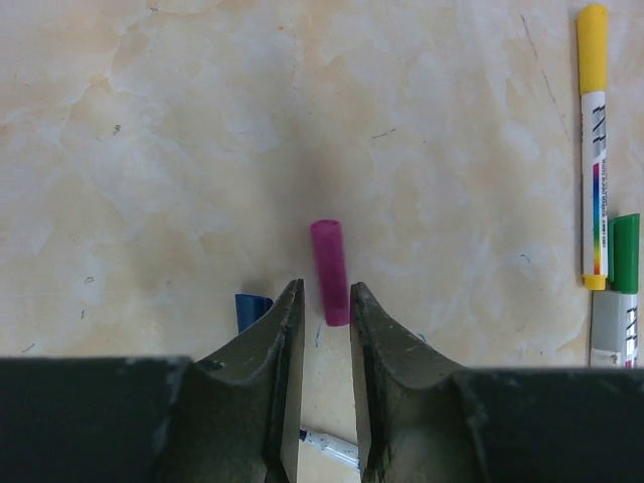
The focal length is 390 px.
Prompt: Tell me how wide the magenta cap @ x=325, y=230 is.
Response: 0.011 m.

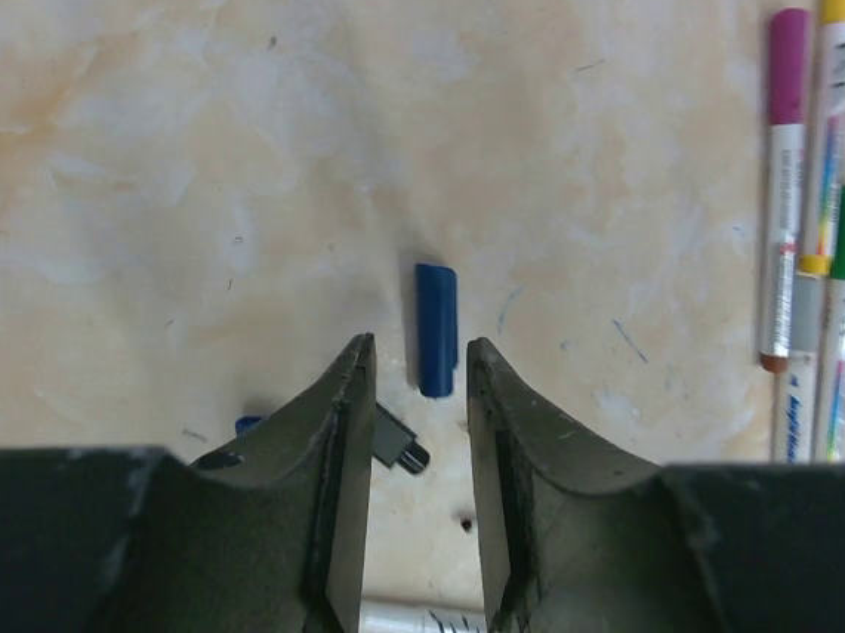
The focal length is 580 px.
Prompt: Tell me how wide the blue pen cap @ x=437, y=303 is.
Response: 0.012 m.

